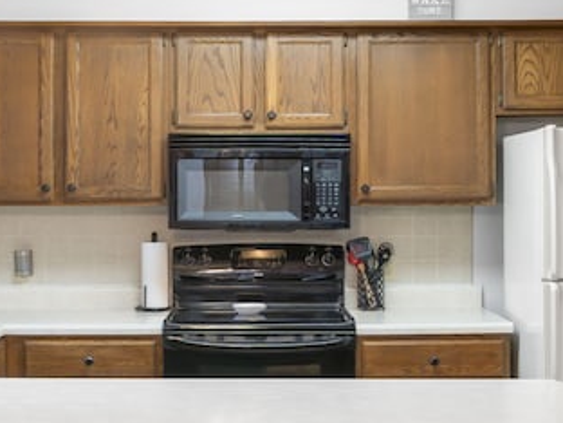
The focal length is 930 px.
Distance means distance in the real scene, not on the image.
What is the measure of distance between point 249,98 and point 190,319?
0.93 m

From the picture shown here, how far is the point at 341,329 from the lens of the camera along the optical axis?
3607 mm

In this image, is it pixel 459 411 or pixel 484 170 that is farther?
pixel 484 170

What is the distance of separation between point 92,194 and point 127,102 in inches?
15.9

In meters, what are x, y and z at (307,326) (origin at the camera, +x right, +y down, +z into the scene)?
(0.10, 0.45, 3.65)

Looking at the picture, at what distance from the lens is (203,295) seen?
4.03 meters

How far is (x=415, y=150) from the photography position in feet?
12.6

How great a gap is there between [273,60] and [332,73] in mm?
250

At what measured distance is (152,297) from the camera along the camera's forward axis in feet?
13.0

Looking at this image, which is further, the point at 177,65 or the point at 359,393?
the point at 177,65

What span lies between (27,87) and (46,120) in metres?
0.15

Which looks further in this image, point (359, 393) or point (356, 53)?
point (356, 53)

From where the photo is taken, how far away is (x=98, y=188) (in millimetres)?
3810

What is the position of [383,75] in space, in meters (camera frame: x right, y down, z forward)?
(0.42, -0.56, 3.83)

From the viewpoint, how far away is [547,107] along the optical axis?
12.6 feet

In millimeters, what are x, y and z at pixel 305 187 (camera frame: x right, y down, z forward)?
(99, -100, 3800)

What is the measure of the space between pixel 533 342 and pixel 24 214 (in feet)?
7.30

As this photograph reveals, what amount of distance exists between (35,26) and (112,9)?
0.35 m

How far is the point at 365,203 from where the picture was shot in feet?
12.6

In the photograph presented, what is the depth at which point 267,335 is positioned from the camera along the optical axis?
3.61 metres

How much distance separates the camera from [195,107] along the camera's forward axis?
150 inches
